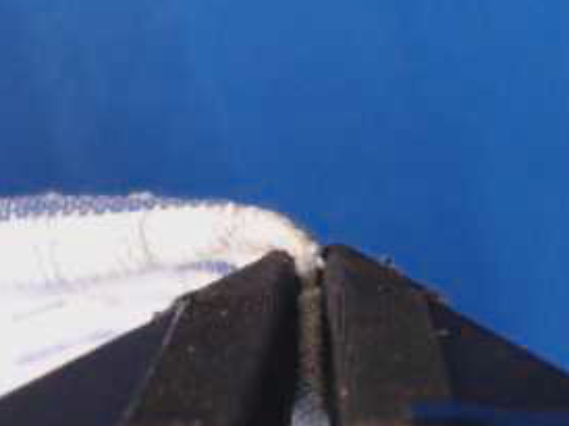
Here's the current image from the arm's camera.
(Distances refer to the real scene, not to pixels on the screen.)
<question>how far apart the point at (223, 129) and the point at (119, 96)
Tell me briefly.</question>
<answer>2 cm</answer>
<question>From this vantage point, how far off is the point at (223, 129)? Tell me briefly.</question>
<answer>The depth is 27 cm.</answer>
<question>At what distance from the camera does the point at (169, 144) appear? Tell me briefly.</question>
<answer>27 cm or so.</answer>
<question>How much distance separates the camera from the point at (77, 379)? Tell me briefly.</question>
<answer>10 cm.</answer>
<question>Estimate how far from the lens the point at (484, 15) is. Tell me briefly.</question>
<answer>I'd say 28 cm.</answer>
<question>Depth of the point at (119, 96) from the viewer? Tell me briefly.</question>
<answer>About 28 cm.</answer>
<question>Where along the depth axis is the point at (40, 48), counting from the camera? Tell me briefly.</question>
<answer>Its depth is about 28 cm.</answer>
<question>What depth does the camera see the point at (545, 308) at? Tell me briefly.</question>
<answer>I'd estimate 26 cm.</answer>
